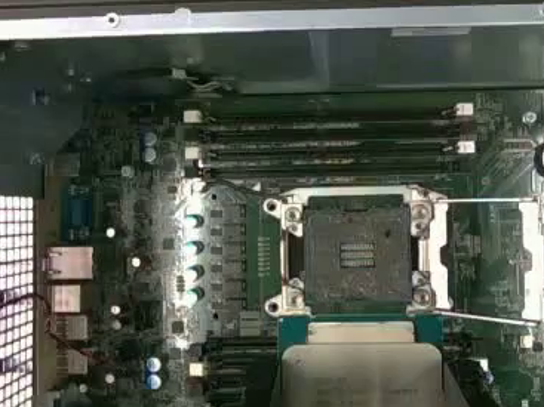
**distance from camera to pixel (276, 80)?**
The depth is 318 millimeters.

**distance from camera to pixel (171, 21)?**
The depth is 187 millimeters.

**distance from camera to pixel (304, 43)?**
The depth is 240 millimeters.

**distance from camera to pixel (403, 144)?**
The depth is 322 millimeters.

